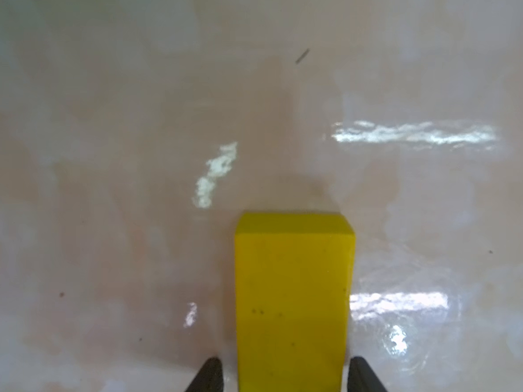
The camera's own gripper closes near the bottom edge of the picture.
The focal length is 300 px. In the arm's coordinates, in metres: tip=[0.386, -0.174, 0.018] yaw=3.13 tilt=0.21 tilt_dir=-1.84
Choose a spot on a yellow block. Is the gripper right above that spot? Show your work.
Yellow block: pixel (294, 325)
Going straight down, the gripper lands at: (288, 371)
Gap right in the picture ≈ 0.002 m
Gap up in the picture ≈ 0.025 m
Picture right, in the arm's axes = (cos(yaw), sin(yaw)) = (cos(3.13), sin(3.13)) = (-1.000, 0.012)
Picture up, in the arm's axes = (-sin(yaw), cos(yaw)) = (-0.012, -1.000)
Move = gap right * picture right + gap up * picture up = 0.002 * (-1.000, 0.012) + 0.025 * (-0.012, -1.000) = (-0.002, -0.025) m
New position = tip + move = (0.386, -0.174) + (-0.002, -0.025) = (0.384, -0.199) m
Distance to move = sqrt((-0.002)^2 + (-0.025)^2) = 0.025 m
Lined up (within 0.02 m)? 0.025 >= 0.02, so no
